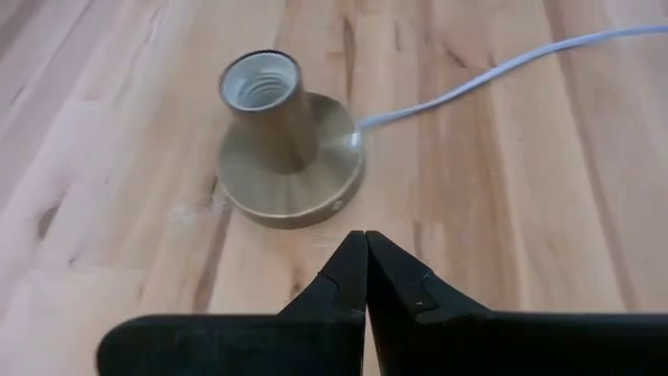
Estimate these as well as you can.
depth at the spot at (225, 90): 7 inches
depth of the spot at (28, 186): 10 inches
camera-to-spot at (591, 117) distance: 9 inches
the spot at (130, 146) depth from viewpoint: 10 inches
more remote of the spot at (253, 79) and the spot at (339, 264): the spot at (253, 79)
range to the spot at (123, 155): 10 inches
line length the spot at (28, 186) to the spot at (339, 264): 12 inches
